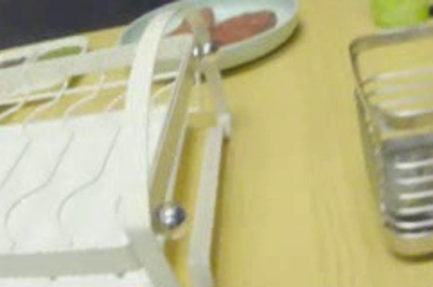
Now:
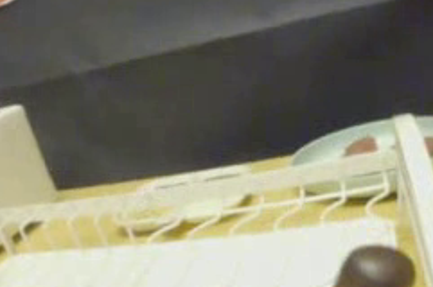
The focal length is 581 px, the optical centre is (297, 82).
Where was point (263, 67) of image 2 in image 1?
out of view
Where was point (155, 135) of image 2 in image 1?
[8, 8]
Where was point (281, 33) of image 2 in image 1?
out of view
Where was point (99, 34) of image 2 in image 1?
out of view
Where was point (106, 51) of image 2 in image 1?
out of view
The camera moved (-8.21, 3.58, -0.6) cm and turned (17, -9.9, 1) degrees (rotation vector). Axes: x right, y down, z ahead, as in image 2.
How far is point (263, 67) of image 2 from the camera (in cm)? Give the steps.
In image 1: out of view, so can't triangulate
Depth by eye ≈ 90.5 cm
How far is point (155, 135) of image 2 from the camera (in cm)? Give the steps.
In image 1: (8, 8)
Lens distortion: too large to triangulate
Depth by eye ≈ 92.9 cm
